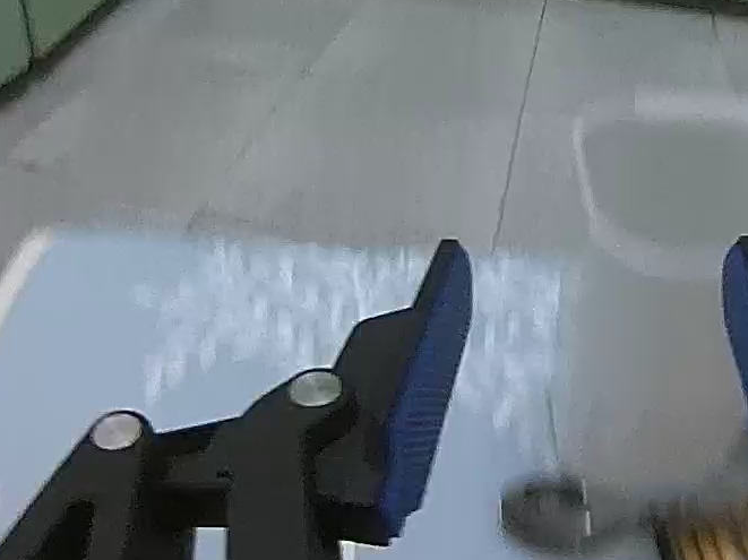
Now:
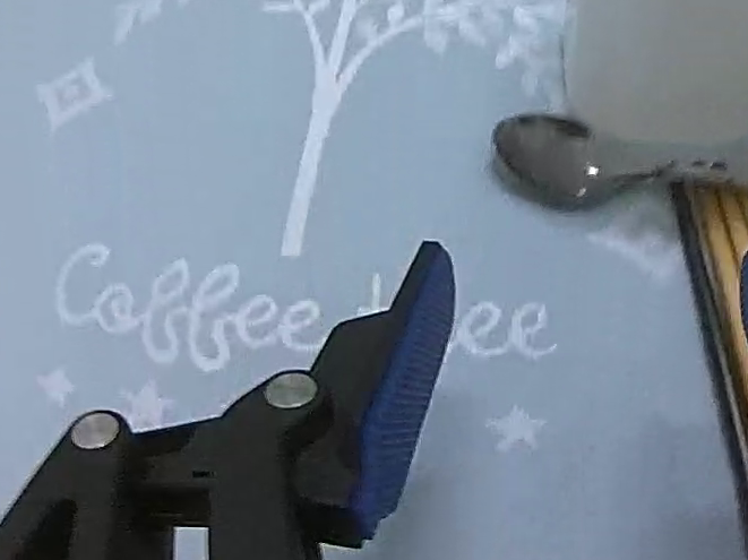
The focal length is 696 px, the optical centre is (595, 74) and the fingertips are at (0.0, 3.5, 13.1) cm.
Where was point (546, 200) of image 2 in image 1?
[547, 546]
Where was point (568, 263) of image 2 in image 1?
out of view
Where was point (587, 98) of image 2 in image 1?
[577, 452]
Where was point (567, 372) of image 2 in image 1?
out of view
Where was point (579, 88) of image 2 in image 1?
[569, 444]
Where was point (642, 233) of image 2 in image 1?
out of view
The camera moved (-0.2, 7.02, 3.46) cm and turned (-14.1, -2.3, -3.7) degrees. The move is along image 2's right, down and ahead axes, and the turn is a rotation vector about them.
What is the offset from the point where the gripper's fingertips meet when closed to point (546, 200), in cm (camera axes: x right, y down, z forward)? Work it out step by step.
Match in image 1: (547, 546)
Lens distortion: too large to triangulate
Depth ≈ 18.7 cm
Right of the camera = (x - centre x) * depth / focal length = (546 - 595) * 18.7 / 696 = -1.3 cm
Down from the camera = (y - centre y) * depth / focal length = (200 - 74) * 18.7 / 696 = 3.4 cm
From the fingertips = (right, down, depth) - fingertips = (-1.3, 3.4, 18.7) - (0.0, 3.5, 13.1) = (-1.3, -0.1, 5.6) cm
Between the fingers? no
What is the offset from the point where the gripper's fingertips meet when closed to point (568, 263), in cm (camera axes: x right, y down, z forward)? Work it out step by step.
Match in image 1: out of view, so can't triangulate
Depth ≈ 17.4 cm
Right of the camera = (x - centre x) * depth / focal length = (568 - 595) * 17.4 / 696 = -0.7 cm
Down from the camera = (y - centre y) * depth / focal length = (263 - 74) * 17.4 / 696 = 4.7 cm
From the fingertips = (right, down, depth) - fingertips = (-0.7, 4.7, 17.4) - (0.0, 3.5, 13.1) = (-0.7, 1.2, 4.3) cm
Between the fingers? no
